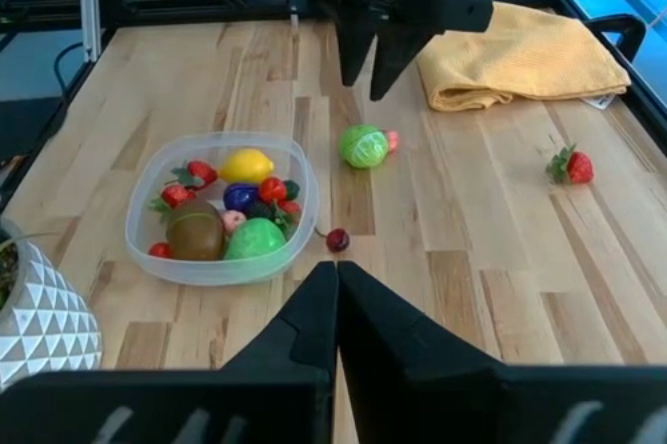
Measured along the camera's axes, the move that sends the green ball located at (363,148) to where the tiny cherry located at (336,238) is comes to 32mm left, 89mm down and 48mm back.
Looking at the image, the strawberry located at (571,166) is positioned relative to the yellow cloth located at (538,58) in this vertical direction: down.
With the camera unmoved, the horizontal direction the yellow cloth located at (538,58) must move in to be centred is left.
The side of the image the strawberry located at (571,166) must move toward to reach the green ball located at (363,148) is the left.
